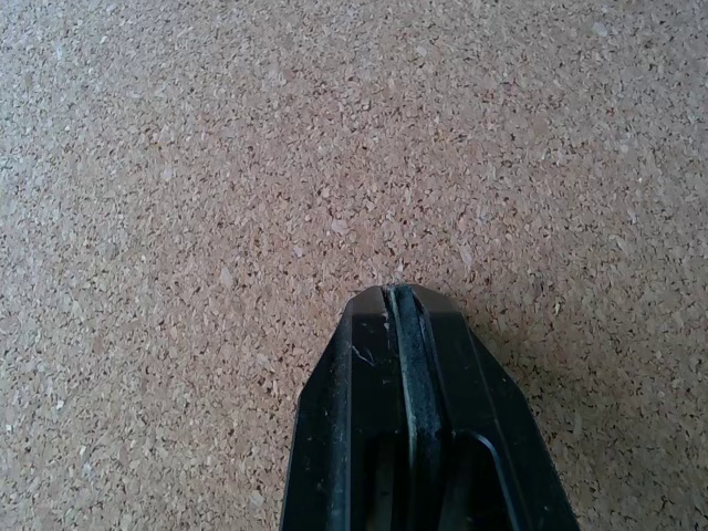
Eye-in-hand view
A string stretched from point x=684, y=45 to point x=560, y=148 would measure 43 millimeters.
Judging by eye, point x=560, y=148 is 109 millimeters from the camera.
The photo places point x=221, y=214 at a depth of 120 millimeters.
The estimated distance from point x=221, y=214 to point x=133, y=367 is 46 millimeters.
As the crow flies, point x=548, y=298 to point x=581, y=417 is 27 millimeters.
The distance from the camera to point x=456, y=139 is 115 millimeters.
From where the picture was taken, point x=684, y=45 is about 111 millimeters away.
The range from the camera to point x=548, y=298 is 101 millimeters.
